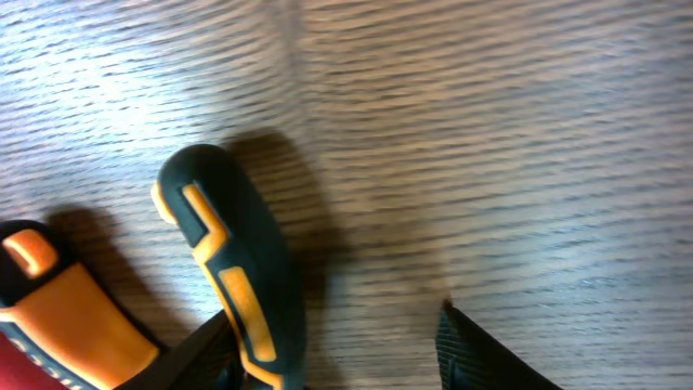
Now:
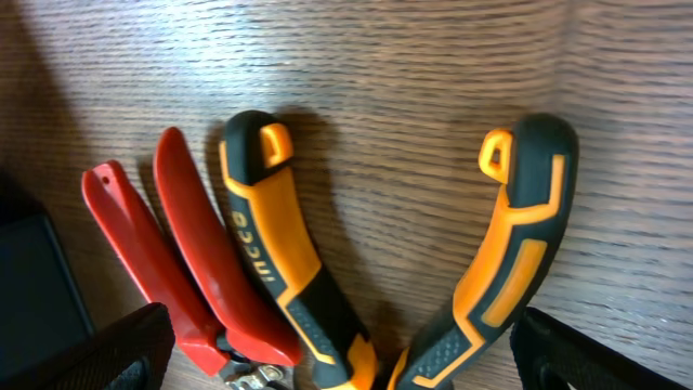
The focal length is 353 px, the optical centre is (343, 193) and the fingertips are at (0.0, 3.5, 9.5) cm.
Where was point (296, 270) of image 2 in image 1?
[115, 373]
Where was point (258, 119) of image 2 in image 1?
[4, 232]
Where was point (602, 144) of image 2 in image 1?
[368, 162]
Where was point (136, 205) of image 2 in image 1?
out of view
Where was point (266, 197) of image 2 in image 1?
[45, 309]
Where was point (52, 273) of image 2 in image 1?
out of view
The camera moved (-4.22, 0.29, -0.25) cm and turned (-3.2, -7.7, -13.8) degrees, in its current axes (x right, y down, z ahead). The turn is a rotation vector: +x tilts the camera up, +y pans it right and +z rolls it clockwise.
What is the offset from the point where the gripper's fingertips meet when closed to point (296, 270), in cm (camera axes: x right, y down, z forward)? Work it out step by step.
In image 1: (115, 373)
Lens distortion: small
With the camera's turn undone = (115, 373) rotated by (3.2, 7.7, 13.8) degrees = (151, 288)
Shift in x = 151 - 296 = -145 px
Pixels from centre = 151 - 343 = -192 px
Depth = (focal length · move right - pixels from centre · move ahead) / shift = (353 · (-4.22) - (-192) · (-0.25)) / (-145) = (-1489.66 - 48) / (-145) = -1537.66 / (-145) = 10.6 cm
Right of the camera = (x - centre x) · depth / focal length = (296 - 343) · 10.6 / 353 = -1.4 cm
Down from the camera = (y - centre y) · depth / focal length = (270 - 193) · 10.6 / 353 = 2.3 cm
Offset = (right, down, depth) - fingertips = (-1.4, 2.3, 10.6) - (0.0, 3.5, 9.5) = (-1.4, -1.2, 1.1) cm
Between the fingers? maybe
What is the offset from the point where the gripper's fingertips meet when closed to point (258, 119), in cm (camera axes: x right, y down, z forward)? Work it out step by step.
In image 1: (4, 232)
Lens distortion: small
With the camera's turn undone = (4, 232) rotated by (3.2, 7.7, 13.8) degrees = (87, 141)
Shift in x = 87 - 258 = -171 px
Pixels from centre = 87 - 343 = -256 px
Depth = (focal length · move right - pixels from centre · move ahead) / shift = (353 · (-4.22) - (-256) · (-0.25)) / (-171) = (-1489.66 - 64) / (-171) = -1553.66 / (-171) = 9.1 cm
Right of the camera = (x - centre x) · depth / focal length = (258 - 343) · 9.1 / 353 = -2.2 cm
Down from the camera = (y - centre y) · depth / focal length = (119 - 193) · 9.1 / 353 = -1.9 cm
Offset = (right, down, depth) - fingertips = (-2.2, -1.9, 9.1) - (0.0, 3.5, 9.5) = (-2.2, -5.4, -0.4) cm
Between the fingers? no
